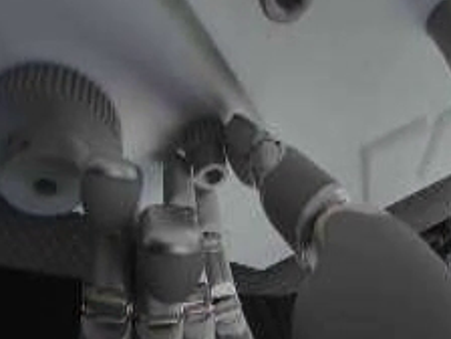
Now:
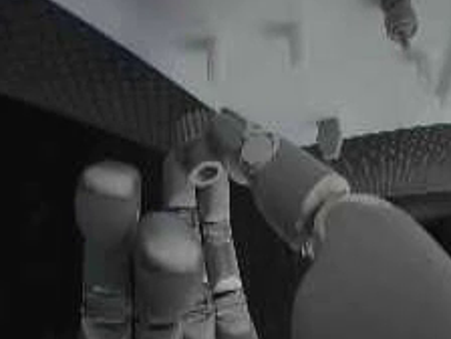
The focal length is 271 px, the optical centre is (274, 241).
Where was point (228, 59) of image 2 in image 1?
[233, 235]
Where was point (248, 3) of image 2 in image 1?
[244, 211]
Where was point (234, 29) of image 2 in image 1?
[237, 222]
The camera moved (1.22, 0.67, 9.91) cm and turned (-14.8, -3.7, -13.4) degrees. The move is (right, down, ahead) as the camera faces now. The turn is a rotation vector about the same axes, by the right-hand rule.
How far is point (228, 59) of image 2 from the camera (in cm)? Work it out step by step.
In image 1: (233, 235)
Lens distortion: too large to triangulate
Depth by eye ≈ 13.2 cm
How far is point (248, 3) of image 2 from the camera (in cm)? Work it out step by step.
In image 1: (244, 211)
Lens distortion: too large to triangulate
Depth by eye ≈ 9.7 cm
